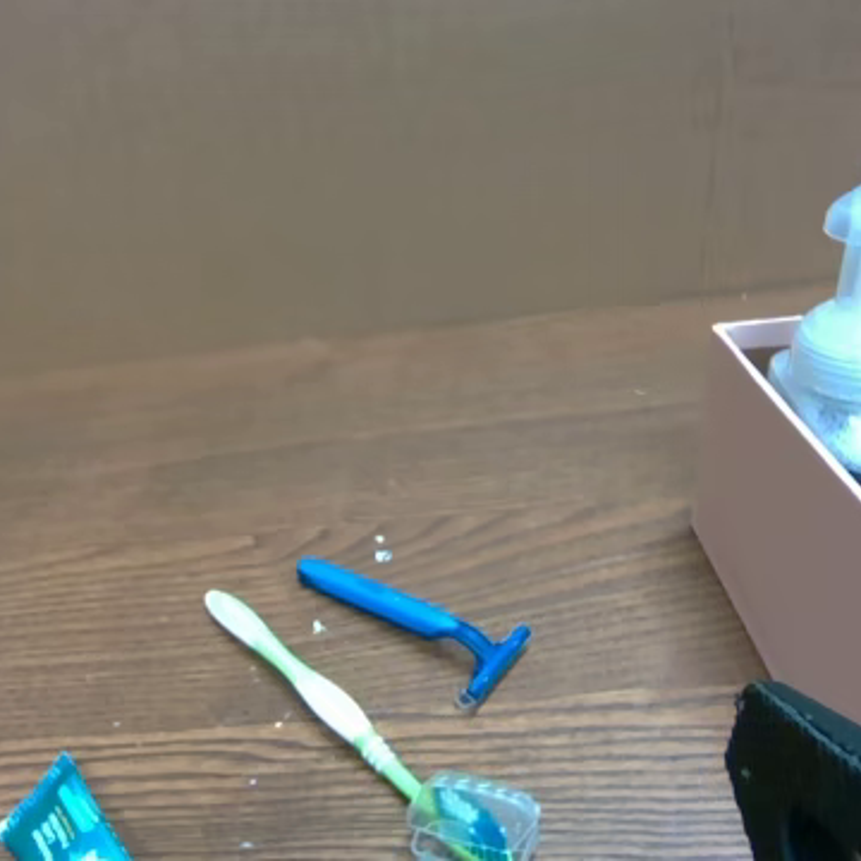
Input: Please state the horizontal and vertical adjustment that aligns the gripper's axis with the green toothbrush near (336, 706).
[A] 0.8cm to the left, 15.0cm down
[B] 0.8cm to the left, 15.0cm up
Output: A
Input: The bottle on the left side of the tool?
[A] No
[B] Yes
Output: A
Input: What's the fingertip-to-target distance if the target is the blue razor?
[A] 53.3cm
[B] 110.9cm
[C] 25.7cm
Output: C
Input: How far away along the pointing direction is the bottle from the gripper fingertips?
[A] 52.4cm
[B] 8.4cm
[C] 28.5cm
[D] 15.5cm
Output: D
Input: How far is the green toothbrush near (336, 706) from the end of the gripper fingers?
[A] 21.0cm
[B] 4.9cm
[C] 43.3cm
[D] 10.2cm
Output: A
